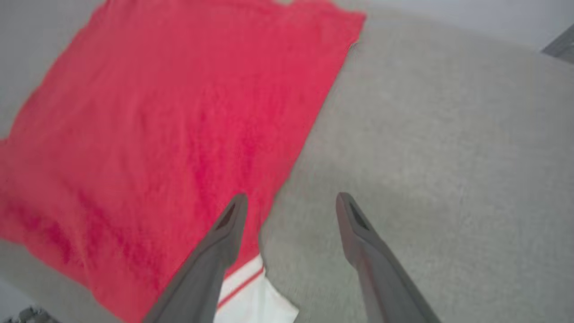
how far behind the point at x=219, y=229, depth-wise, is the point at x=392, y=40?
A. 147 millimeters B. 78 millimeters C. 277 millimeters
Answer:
A.
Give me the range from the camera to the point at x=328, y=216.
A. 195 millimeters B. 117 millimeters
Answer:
A.
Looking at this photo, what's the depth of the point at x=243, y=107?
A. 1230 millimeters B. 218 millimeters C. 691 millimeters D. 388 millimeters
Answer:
B.
